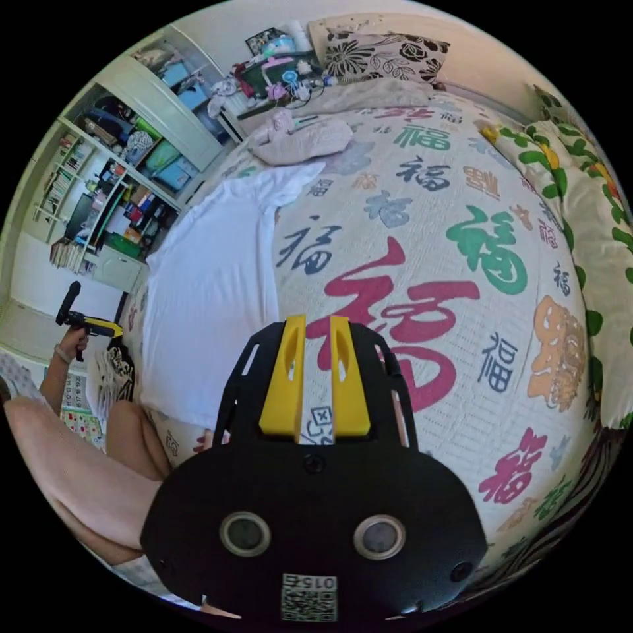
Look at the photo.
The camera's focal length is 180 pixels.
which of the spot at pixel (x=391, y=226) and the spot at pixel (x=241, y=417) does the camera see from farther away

the spot at pixel (x=391, y=226)

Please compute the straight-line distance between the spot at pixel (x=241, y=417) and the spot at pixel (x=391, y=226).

approx 27.1 centimeters

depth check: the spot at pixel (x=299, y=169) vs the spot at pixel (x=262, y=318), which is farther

The farther one is the spot at pixel (x=299, y=169).

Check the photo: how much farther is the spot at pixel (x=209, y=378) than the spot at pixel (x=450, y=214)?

Looks like 7.5 centimeters.

